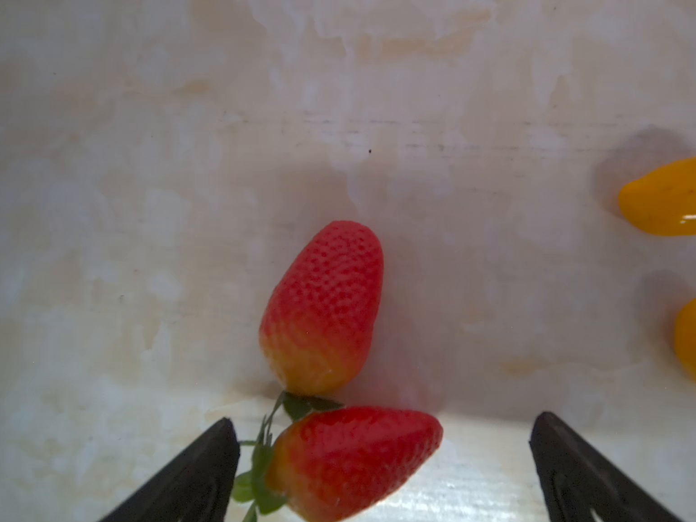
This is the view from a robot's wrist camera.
Question: How far left or right of the fingertips is the red strawberry located at (323, 306)? Use inches. Round it. Number only. Use signs: + is right.
Answer: -1

Question: Determine the left-right offset of the small yellow-orange oval fruit located at (693, 196) from the fingertips. Use inches. Round it. Number only. Count right as positive.
Answer: +4

Question: How far ahead of the fingertips, along the gripper's axis, is the red strawberry located at (323, 306)? Use inches. Round it. Number only.
Answer: 1

